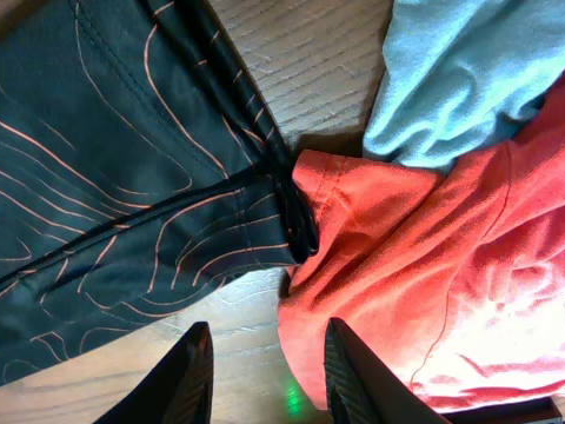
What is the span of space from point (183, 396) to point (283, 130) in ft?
0.39

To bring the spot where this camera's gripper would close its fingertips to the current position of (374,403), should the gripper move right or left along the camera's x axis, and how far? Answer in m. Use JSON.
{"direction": "right", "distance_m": 0.018}

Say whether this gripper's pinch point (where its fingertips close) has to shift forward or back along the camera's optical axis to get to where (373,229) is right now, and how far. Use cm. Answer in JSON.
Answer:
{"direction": "forward", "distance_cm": 7.5}

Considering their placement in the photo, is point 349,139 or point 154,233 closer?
point 349,139

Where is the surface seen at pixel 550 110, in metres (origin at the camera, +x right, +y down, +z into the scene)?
(0.100, -0.038, 0.146)

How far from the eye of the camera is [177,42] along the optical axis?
13.7 centimetres

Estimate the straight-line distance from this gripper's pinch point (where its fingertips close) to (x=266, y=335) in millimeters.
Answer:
154

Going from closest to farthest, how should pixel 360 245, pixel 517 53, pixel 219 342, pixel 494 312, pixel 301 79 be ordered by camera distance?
pixel 517 53
pixel 301 79
pixel 360 245
pixel 494 312
pixel 219 342

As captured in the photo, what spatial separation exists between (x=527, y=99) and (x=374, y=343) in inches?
5.57

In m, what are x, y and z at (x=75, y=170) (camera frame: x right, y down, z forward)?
(-0.091, -0.019, 0.164)

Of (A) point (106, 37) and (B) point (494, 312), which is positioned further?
(B) point (494, 312)

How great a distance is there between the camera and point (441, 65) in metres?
0.14

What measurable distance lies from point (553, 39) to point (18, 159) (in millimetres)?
206

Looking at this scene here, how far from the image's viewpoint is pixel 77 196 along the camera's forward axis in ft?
0.57

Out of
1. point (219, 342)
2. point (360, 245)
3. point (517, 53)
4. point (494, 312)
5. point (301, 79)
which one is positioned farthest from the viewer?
point (219, 342)

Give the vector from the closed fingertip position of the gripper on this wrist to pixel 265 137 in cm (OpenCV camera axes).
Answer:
(-0.3, -6.5, 6.3)

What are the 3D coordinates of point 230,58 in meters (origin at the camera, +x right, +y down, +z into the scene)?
(-0.020, -0.057, 0.141)

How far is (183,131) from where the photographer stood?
154 mm

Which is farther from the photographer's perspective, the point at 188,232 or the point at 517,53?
the point at 188,232

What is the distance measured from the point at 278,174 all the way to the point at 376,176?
4.0cm

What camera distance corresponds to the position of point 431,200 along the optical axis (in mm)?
158

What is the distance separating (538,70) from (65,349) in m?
0.28

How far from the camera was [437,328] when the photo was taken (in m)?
0.20

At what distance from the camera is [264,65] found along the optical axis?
0.14 m

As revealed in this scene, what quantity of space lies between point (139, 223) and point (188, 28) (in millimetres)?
93

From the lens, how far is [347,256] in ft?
0.57

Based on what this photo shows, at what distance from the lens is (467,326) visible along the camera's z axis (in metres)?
0.22
